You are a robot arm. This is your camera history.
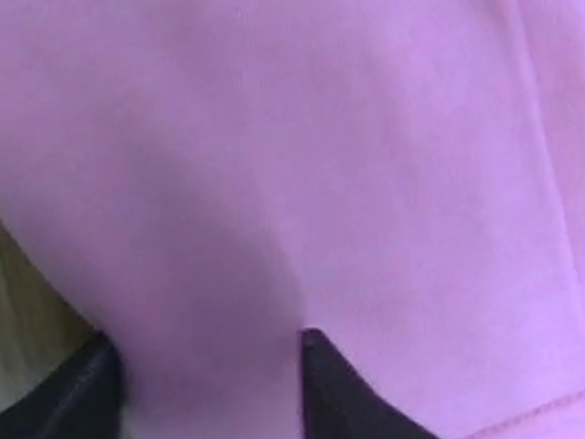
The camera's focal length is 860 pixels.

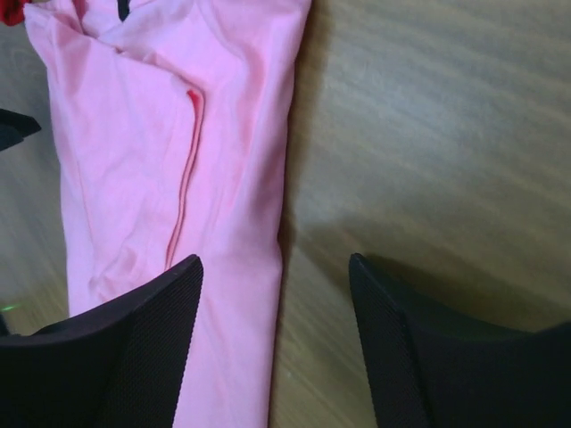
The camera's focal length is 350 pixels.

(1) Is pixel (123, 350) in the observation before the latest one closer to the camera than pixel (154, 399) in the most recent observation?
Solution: No.
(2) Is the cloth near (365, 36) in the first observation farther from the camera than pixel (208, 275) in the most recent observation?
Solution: No.
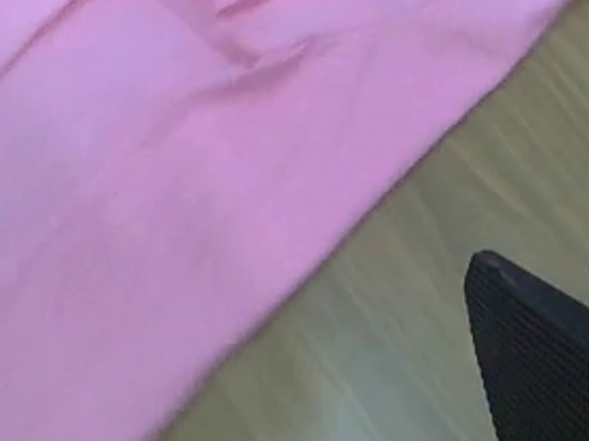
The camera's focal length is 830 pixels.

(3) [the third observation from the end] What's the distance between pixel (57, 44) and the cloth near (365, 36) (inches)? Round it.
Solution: 2
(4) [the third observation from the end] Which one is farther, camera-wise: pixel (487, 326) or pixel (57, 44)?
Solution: pixel (487, 326)
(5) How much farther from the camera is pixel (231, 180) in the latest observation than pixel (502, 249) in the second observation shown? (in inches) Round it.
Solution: 9
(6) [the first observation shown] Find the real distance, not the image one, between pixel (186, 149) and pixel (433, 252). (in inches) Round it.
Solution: 2
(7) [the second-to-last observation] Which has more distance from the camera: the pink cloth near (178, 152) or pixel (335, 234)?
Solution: pink cloth near (178, 152)
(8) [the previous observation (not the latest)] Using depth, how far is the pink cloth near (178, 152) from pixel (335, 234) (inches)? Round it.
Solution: 4
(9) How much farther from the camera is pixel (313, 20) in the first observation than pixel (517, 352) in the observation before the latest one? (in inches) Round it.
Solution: 4
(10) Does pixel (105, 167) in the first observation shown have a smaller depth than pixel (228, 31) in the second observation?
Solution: Yes.
